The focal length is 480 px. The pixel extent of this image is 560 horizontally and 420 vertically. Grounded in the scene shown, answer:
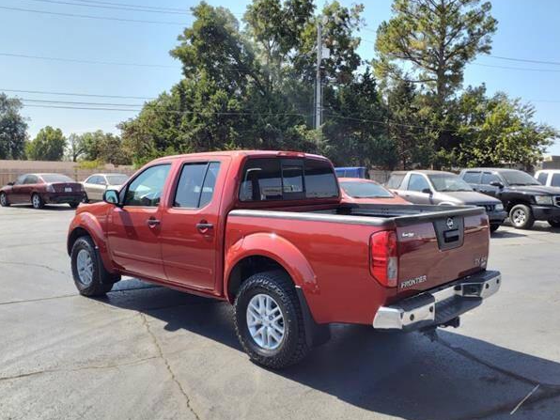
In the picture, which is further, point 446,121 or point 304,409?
point 446,121

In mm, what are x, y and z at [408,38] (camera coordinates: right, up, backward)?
(9513, 12752, -35567)

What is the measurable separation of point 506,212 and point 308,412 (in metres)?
12.6

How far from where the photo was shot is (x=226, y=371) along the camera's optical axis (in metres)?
4.07

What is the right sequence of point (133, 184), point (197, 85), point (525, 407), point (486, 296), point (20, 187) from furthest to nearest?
point (197, 85) > point (20, 187) > point (133, 184) > point (486, 296) > point (525, 407)

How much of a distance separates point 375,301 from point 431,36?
1404 inches

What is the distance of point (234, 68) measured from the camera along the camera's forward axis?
1277 inches

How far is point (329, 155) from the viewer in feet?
101

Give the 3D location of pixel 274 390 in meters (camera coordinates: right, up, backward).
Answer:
(-0.04, -1.41, -3.73)

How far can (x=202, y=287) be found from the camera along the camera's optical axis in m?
4.76

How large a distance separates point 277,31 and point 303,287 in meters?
32.9

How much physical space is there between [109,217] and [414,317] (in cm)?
408

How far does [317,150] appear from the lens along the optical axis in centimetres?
2959

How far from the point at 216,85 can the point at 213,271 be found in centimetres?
2859

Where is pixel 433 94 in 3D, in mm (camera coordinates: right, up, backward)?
(11565, 8699, -36038)

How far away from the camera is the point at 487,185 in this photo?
1504 centimetres

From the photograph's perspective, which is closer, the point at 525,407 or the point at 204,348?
the point at 525,407

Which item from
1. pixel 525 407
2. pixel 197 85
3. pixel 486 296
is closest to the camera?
pixel 525 407

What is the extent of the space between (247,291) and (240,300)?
0.13 meters

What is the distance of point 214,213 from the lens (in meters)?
4.55

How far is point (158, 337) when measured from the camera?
16.1 ft

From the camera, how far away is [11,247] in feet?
34.5

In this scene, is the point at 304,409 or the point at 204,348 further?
the point at 204,348
